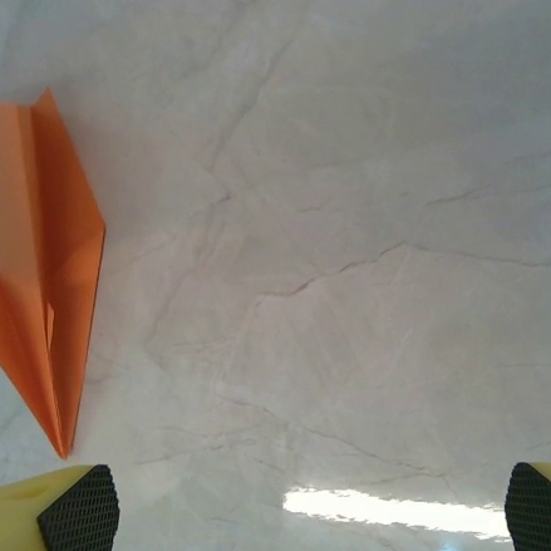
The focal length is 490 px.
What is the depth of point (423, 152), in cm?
17.6
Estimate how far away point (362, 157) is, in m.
0.187
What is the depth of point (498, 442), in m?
0.169
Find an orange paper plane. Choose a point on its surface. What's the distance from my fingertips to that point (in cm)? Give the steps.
Where the fingertips would meet: at (310, 489), depth ≈ 9.3 cm
Orange paper plane: at (48, 226), depth ≈ 27.9 cm
Forward = object depth - fingertip depth = 27.9 - 9.3 = 18.6 cm
Right of the fingertips ≈ -14.7 cm
Down from the fingertips ≈ -7.9 cm
Distance = √(forward² + right² + down²) = √(18.6² + (-14.7)² + (-7.9)²) = 25.0 cm
